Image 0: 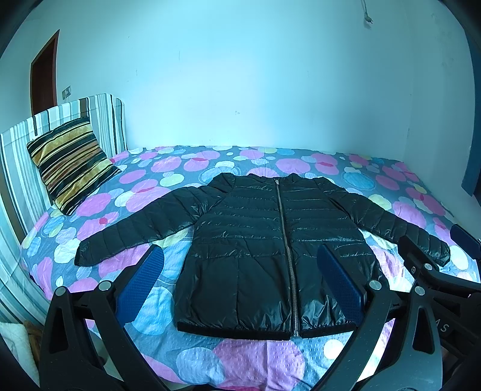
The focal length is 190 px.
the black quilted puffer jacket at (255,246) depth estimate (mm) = 358
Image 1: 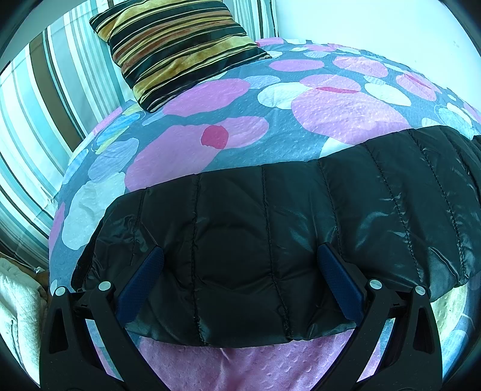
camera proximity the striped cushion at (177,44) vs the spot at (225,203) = spot at (225,203)
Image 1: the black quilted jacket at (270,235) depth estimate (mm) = 101
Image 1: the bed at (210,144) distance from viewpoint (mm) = 184
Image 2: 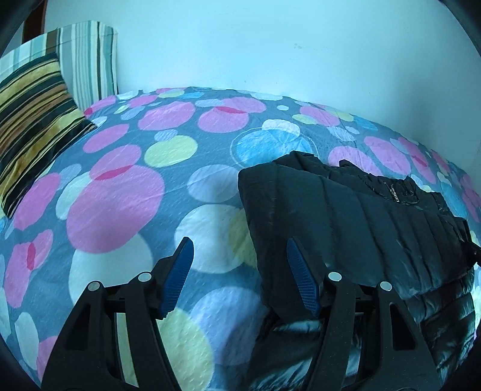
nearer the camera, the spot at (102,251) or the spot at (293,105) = spot at (102,251)
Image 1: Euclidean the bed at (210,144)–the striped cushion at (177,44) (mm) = 363
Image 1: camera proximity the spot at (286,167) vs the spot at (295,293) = spot at (295,293)
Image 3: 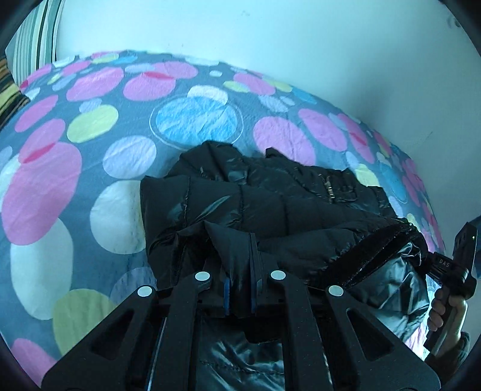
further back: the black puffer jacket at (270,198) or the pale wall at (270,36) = pale wall
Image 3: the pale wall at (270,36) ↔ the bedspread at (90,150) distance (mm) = 566
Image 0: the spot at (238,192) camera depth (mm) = 565
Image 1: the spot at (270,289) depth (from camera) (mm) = 85
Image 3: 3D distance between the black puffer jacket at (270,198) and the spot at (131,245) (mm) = 148
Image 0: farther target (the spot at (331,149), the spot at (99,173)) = spot at (331,149)
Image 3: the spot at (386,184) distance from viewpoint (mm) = 412
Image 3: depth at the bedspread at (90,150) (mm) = 194
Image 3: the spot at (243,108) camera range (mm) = 348
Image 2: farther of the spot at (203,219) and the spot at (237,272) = spot at (203,219)
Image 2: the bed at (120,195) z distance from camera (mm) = 229
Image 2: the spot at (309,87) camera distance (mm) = 517
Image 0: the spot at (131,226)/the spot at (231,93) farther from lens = spot at (231,93)
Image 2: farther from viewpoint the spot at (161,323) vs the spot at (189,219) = spot at (189,219)
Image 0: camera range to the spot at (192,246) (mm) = 377
